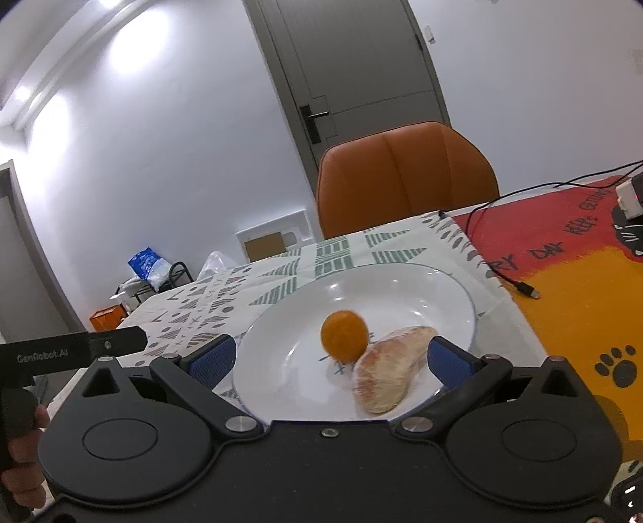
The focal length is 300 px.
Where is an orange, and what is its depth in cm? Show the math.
Pixel: (345, 331)
Edge pixels: (329, 355), (360, 316)
Apparent span = √((360 − 329)² + (355 − 316)²) = 50 px
Actual span ≈ 4.1 cm
Distance from the camera = focal length × actual span / apparent span = 300 × 4.1 / 50 = 24.6 cm
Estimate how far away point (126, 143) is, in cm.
157.6
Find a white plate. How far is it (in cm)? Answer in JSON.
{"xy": [284, 376], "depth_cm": 25.5}
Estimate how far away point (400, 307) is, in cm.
28.4
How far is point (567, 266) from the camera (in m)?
0.261
